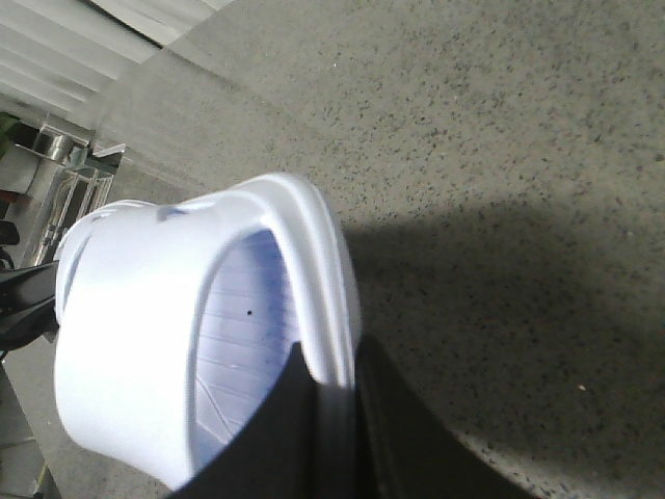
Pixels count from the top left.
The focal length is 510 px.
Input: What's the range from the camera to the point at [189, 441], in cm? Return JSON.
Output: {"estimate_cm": 12.0}
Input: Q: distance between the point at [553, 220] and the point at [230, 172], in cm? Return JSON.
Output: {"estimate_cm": 35.0}
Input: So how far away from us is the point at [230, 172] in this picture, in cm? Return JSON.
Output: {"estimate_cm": 50.6}
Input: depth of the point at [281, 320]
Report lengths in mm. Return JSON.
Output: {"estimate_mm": 151}
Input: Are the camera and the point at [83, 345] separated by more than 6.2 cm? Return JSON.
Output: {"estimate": true}
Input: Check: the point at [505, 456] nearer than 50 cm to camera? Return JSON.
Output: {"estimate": true}
